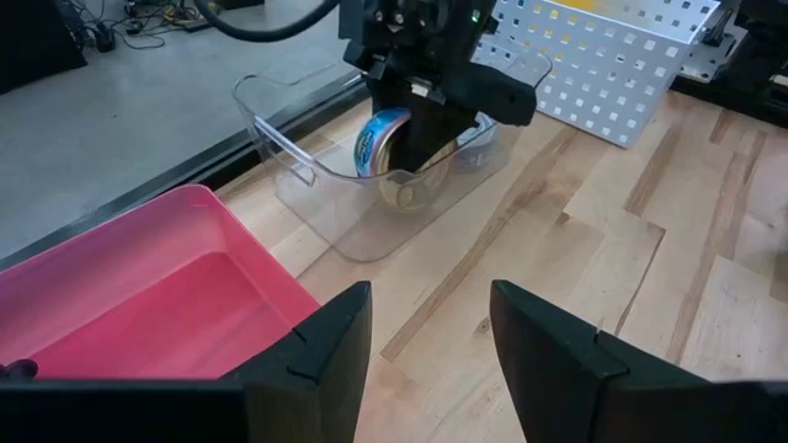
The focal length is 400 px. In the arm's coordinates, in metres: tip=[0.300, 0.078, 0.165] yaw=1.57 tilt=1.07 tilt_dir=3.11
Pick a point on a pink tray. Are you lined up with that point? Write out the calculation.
Pink tray: at (160, 297)
Spot straight below the gripper: below the image
Gap right in the image ≈ -0.187 m
Gap up in the image ≈ 0.105 m
Image right, in the arm's axes = (cos(yaw), sin(yaw)) = (cos(1.57), sin(1.57)) = (0.001, 1.000)
Image up, in the arm's axes = (-sin(yaw), cos(yaw)) = (-1.000, 0.001)
Move = gap right × image right + gap up × image up = -0.187 × (0.001, 1.000) + 0.105 × (-1.000, 0.001) = (-0.105, -0.187) m
New position = tip + move = (0.300, 0.078) + (-0.105, -0.187) = (0.195, -0.109) m
Distance to move = √((-0.105)² + (-0.187)²) = 0.214 m
Lined up (within 0.02 m)? 0.214 ≥ 0.02, so no
